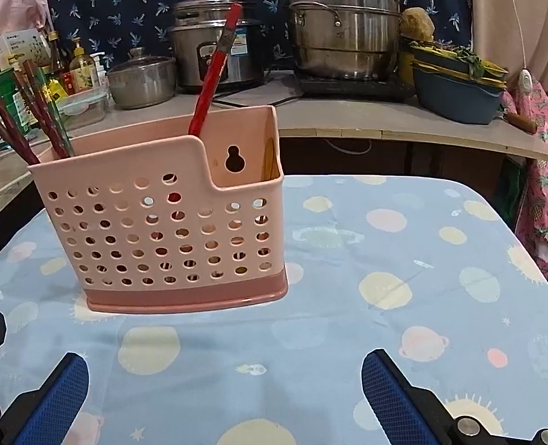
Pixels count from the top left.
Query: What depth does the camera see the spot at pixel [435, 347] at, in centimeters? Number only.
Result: 22.8
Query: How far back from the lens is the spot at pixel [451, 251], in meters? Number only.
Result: 0.323
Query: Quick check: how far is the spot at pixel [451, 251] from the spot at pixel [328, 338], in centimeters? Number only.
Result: 17.8
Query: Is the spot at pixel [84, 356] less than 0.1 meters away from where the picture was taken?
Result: No.
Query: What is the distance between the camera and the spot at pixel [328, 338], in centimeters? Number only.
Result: 24.2
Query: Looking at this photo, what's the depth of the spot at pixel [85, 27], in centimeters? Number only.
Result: 93.7
